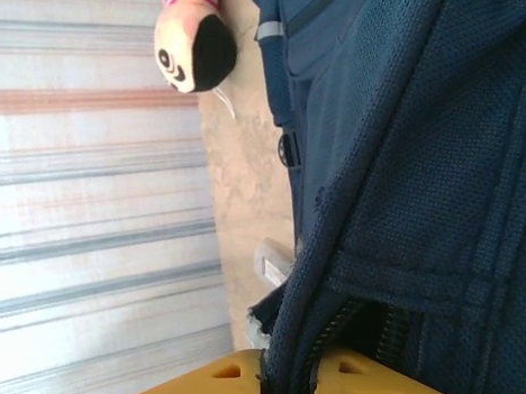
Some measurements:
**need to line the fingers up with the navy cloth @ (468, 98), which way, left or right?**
right

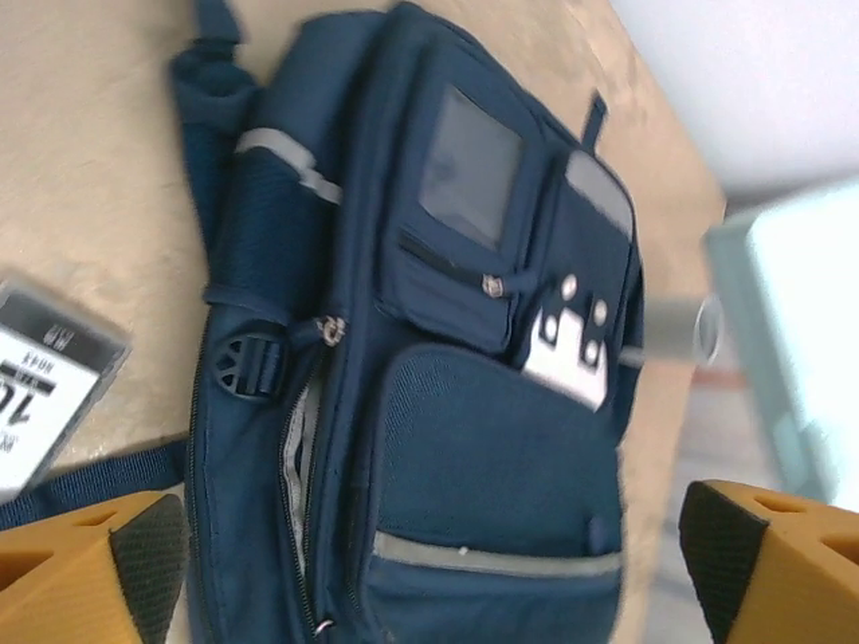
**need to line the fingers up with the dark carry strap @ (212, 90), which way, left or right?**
left

